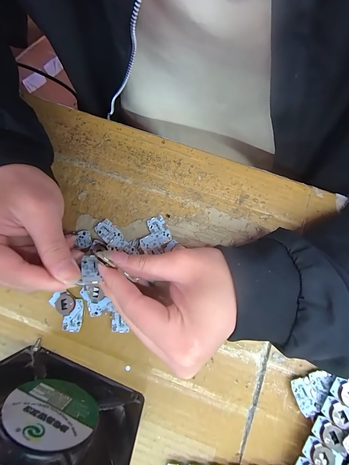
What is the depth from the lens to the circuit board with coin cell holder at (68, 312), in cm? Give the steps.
Edges: (66, 291), (66, 331)
True span parallel to the image plane ≈ 3.9 cm
Span in the image = 331 - 291 = 40 px
Focal length ≈ 220 px
Distance = focal length · true span / span in the image = 220 · 3.9 / 40 = 21.4 cm
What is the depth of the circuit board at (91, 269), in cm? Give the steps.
Edges: (91, 254), (91, 284)
True span parallel to the image plane ≈ 2.2 cm
Span in the image = 284 - 254 = 30 px
Distance = focal length · true span / span in the image = 220 · 2.2 / 30 = 16.1 cm
